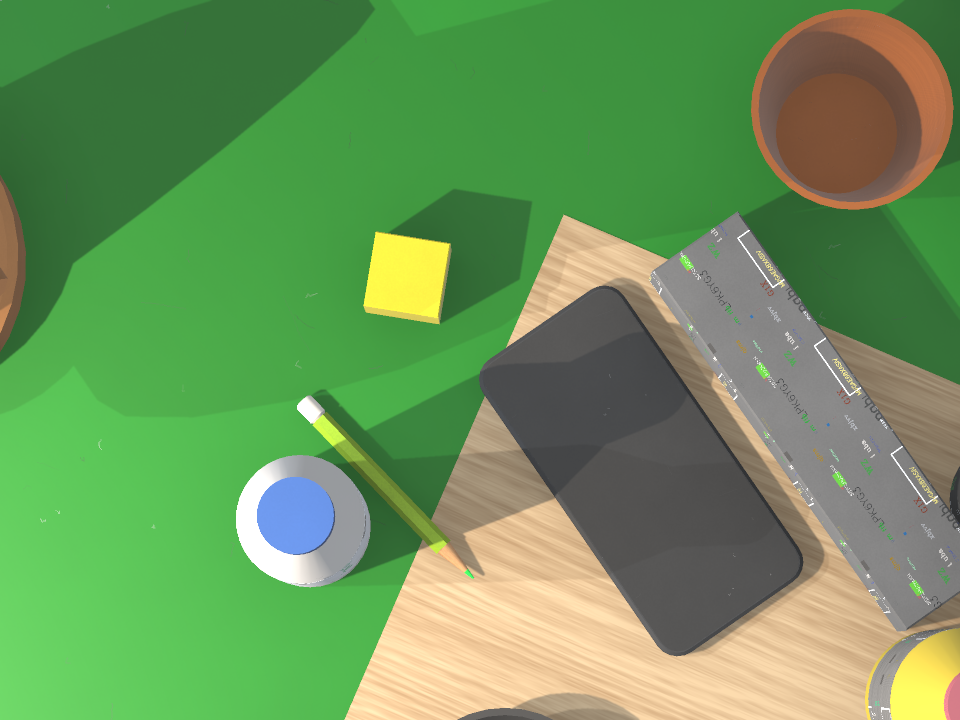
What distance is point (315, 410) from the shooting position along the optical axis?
1.63 m

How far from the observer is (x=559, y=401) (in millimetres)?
1627

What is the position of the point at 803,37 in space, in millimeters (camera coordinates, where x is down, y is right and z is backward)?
(-131, 131, -1580)

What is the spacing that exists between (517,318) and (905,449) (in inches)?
6.81

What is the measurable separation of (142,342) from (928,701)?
0.38 metres

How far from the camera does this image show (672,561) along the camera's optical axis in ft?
5.32

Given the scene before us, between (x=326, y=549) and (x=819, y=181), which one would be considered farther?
(x=819, y=181)

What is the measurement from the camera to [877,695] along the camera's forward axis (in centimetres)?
157.3

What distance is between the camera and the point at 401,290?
1.61 meters

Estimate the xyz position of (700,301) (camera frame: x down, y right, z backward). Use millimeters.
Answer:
(-24, 91, -1601)

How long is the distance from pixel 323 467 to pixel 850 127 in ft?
0.91

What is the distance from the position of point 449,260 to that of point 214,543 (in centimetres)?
15.4

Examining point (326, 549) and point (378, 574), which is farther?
point (378, 574)

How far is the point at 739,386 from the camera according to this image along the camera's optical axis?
5.242ft

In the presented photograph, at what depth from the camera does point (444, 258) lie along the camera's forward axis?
160.9 centimetres

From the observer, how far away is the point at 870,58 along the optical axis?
1.61m
